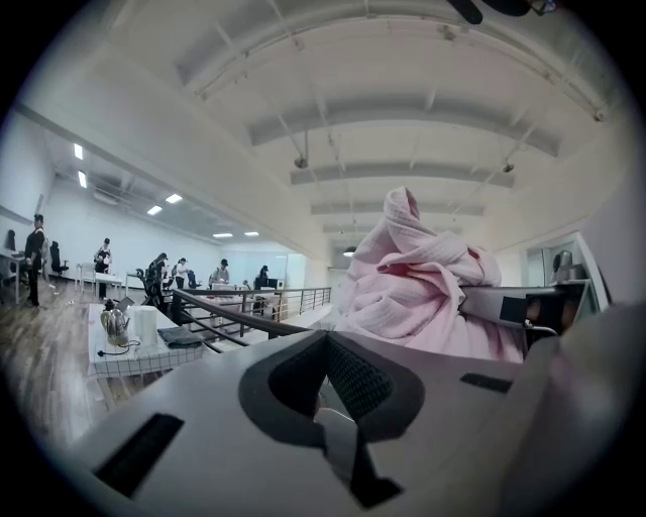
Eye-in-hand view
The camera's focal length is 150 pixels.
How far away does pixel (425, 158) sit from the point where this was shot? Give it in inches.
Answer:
Approximately 93.4 in.
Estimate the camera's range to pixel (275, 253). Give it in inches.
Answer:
198.2 in, roughly.
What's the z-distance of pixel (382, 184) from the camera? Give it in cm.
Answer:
I'd estimate 336.9 cm.
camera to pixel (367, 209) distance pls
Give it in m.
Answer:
Pixel (367, 209) sits about 4.316 m away.
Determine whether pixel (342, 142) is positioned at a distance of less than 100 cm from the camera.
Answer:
No.
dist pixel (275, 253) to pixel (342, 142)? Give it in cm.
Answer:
Straight line: 387.8 cm.
